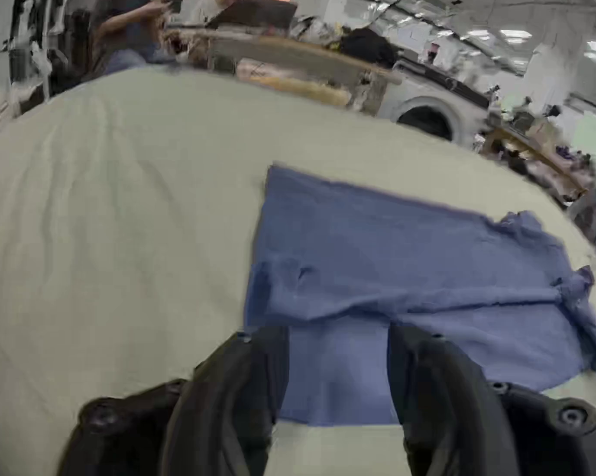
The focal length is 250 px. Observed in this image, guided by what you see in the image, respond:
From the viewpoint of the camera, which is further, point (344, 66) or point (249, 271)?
point (344, 66)

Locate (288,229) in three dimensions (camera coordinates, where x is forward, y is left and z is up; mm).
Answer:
(246, 9, 8)

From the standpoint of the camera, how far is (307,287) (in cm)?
20.5

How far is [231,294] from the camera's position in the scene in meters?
0.19

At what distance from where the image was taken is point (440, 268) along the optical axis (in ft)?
0.83

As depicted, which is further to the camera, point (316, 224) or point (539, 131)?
point (539, 131)

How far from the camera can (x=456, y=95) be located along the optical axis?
2.992ft

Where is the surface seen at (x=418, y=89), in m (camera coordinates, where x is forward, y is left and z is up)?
(0.944, -0.566, 0.719)

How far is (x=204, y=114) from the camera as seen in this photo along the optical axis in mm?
401

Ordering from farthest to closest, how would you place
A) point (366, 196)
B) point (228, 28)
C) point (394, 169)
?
point (228, 28) → point (394, 169) → point (366, 196)

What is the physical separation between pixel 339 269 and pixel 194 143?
268mm

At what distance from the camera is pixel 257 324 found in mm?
175

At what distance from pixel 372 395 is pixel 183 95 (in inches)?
23.70

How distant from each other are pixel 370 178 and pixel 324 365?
0.30 meters

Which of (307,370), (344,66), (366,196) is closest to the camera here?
(307,370)

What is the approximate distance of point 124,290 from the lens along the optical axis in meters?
0.16

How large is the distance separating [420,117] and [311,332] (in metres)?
1.29

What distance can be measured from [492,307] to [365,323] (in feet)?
0.57

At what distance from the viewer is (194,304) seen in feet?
0.57

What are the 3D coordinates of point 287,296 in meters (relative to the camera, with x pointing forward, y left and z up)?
(0.195, 0.009, -0.047)

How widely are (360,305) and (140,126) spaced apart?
40.7 cm

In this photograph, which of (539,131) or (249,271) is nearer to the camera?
(249,271)

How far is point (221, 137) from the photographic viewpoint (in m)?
0.35
